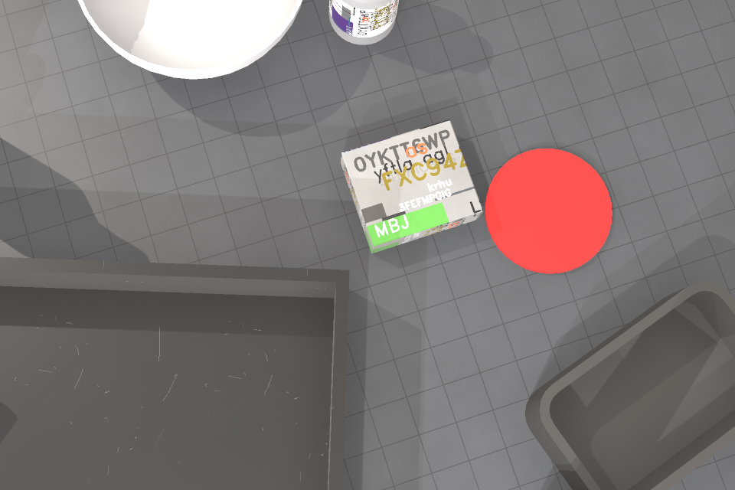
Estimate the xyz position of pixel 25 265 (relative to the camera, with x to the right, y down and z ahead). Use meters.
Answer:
(-0.228, 0.014, 0.719)

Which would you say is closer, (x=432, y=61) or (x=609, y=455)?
(x=609, y=455)

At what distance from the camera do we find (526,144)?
0.83 m

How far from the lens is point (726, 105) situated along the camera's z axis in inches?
33.26

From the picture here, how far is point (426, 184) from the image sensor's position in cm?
79.0

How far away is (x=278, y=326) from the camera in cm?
79.1

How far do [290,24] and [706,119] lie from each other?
33.2 cm

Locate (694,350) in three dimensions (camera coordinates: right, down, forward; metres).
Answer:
(0.243, 0.078, 0.802)

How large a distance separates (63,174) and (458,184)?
0.970 ft

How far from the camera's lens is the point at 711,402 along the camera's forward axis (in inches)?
31.30

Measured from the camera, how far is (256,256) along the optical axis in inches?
31.63

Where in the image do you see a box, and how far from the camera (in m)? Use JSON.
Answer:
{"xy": [410, 186], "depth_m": 0.790}

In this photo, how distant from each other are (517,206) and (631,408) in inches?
6.74

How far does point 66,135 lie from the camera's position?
815 mm

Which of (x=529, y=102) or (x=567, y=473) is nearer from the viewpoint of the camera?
(x=567, y=473)

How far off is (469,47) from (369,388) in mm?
277

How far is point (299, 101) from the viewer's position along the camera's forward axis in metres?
0.83
